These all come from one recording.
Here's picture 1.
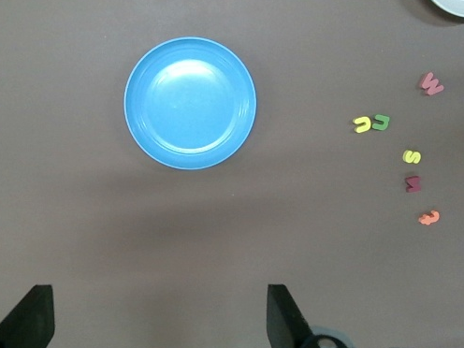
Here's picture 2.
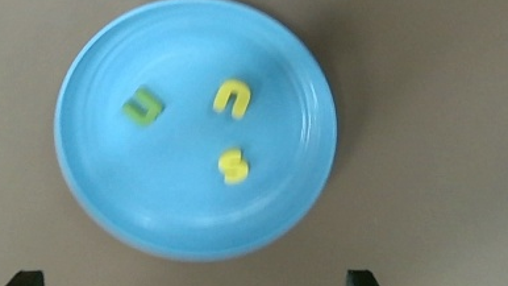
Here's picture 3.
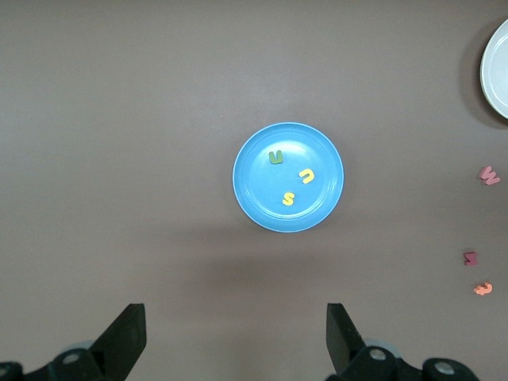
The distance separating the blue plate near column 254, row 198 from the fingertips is 16.1 inches.
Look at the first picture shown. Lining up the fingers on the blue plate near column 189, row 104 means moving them 0.7 inches to the right and 4.2 inches up.
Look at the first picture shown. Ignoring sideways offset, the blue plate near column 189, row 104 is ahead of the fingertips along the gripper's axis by 16.0 inches.
